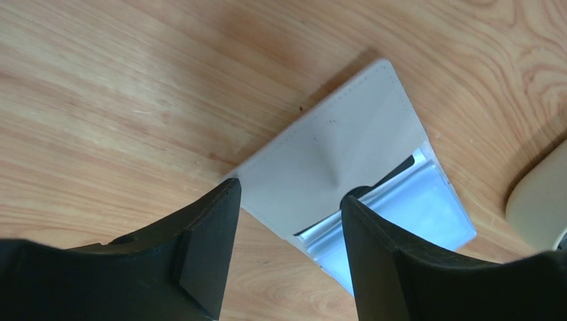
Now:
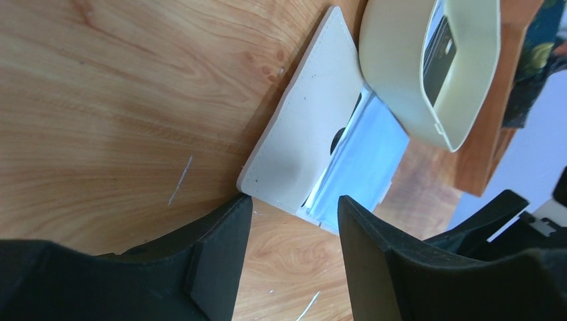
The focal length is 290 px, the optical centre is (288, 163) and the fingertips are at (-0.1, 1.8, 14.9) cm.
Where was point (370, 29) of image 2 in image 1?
[517, 202]
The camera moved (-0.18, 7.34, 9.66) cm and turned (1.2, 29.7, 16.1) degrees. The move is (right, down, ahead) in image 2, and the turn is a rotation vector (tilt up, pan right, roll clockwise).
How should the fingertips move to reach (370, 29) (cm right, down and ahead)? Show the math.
Match in image 1: (517, 202)
Lens distortion: small
With the camera's turn undone = (517, 202) rotated by (-1.2, -29.7, -16.1) degrees = (335, 166)
Parallax in y = 166 - 29 = 137 px
Pixels from centre = 166 - 163 = 3 px
Depth = (focal length · move down - pixels from centre · move ahead) / parallax = (290 · 7.34 - 3 · 9.66) / 137 = (2128.6 - 28.98) / 137 = 2099.62 / 137 = 15.3 cm
Right of the camera = (x - centre x) · depth / focal length = (370 - 288) · 15.3 / 290 = 4.3 cm
Down from the camera = (y - centre y) · depth / focal length = (29 - 163) · 15.3 / 290 = -7.1 cm
Offset = (right, down, depth) - fingertips = (4.3, -7.1, 15.3) - (-0.1, 1.8, 14.9) = (4.4, -8.9, 0.4) cm
Between the fingers? no
